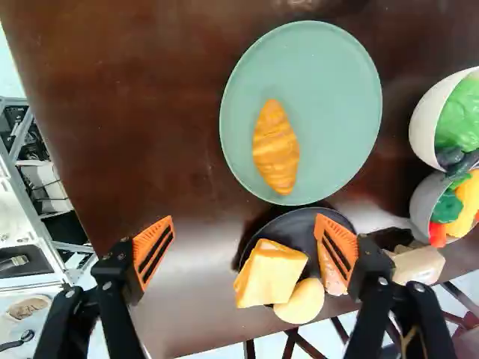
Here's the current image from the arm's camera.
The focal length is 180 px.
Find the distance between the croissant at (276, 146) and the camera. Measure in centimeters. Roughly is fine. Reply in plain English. From the lens, the croissant at (276, 146) is about 24 cm away.
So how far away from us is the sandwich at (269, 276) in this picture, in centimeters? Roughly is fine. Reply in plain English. Looking through the camera, the sandwich at (269, 276) is about 32 cm away.
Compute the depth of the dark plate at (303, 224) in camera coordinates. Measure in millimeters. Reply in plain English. The camera is separated from the dark plate at (303, 224) by 346 mm.
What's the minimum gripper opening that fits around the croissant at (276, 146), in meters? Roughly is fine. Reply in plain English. The estimated width of the croissant at (276, 146) is 0.07 m.
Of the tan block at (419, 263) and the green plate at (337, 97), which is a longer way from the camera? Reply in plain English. Of the two, the tan block at (419, 263) and the green plate at (337, 97), the farther is the tan block.
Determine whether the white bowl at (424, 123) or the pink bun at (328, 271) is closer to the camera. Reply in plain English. Of the white bowl at (424, 123) and the pink bun at (328, 271), the one in front from the camera's view is the white bowl.
